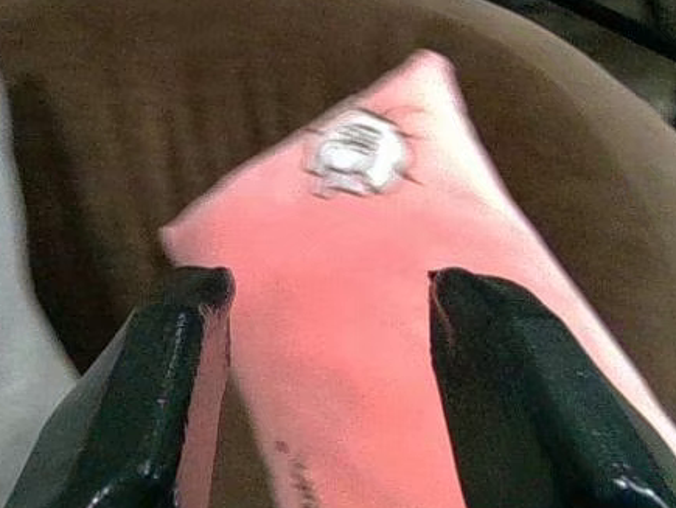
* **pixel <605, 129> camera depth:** 481mm
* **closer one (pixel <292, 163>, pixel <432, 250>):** pixel <432, 250>
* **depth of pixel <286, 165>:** 478mm
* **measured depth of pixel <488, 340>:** 80mm
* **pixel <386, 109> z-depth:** 462mm
